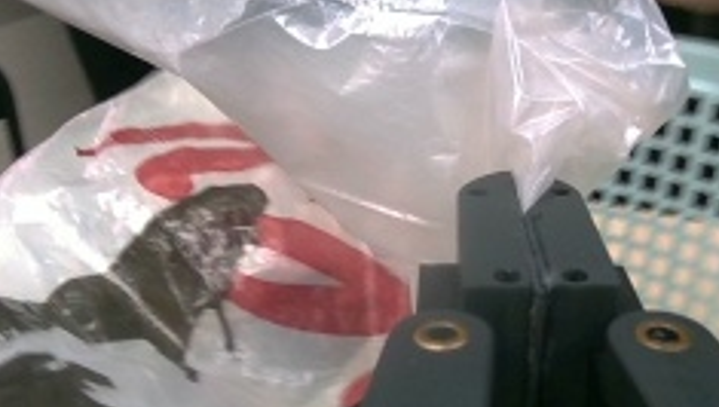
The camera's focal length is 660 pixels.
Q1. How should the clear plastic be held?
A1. Pinch it firmly, without tearing it.

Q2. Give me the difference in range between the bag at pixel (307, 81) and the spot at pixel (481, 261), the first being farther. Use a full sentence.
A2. Measured from the camera, the bag at pixel (307, 81) sits behind the spot at pixel (481, 261) by 7.7cm.

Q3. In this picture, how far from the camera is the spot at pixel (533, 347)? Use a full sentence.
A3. The spot at pixel (533, 347) is at a depth of 8.2cm.

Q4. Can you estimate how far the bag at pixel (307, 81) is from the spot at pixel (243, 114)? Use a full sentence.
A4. In the real scene, the spot at pixel (243, 114) and the bag at pixel (307, 81) are separated by 1.9cm, point to point.

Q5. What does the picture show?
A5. A dark gripper pinches clear, crinkled plastic beside white plastic with red and dark printing, with a pale green perforated surface on the right.

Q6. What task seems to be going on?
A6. The gripper seems to be picking up or moving a piece of clear plastic.

